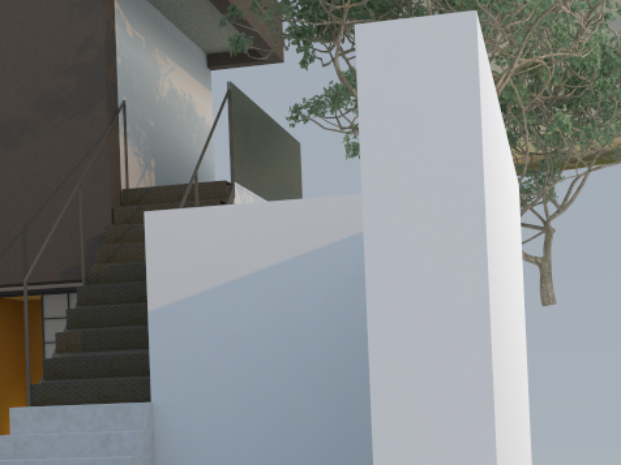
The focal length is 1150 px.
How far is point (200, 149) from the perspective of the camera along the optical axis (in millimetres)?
14648

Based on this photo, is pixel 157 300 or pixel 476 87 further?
pixel 157 300

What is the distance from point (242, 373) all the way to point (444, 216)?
4.52 m

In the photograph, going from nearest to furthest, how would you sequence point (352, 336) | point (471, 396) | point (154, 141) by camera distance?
point (471, 396) → point (352, 336) → point (154, 141)

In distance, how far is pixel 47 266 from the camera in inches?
457

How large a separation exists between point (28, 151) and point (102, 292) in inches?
85.6

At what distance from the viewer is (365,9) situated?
11316 mm

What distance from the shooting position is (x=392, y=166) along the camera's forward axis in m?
4.66

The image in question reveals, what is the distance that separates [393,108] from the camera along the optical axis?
4.69 meters

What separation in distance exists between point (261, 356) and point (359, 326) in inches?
31.3

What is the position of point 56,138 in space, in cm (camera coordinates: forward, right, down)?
(1175, -256, -94)

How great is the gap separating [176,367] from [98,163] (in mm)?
3359

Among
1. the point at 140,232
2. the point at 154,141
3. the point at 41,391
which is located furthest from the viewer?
the point at 154,141

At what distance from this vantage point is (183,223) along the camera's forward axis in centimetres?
909

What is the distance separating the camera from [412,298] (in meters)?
4.57

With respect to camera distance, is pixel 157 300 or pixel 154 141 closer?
pixel 157 300

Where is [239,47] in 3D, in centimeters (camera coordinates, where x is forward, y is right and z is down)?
(1209, -73, -189)

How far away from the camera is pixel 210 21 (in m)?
14.0

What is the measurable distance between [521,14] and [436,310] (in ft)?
33.4

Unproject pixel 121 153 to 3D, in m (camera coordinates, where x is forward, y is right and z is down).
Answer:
(11.97, -1.94, -0.81)

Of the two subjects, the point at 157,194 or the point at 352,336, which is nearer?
the point at 352,336

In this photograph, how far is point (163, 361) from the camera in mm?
8979

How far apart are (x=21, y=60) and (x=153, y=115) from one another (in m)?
1.67
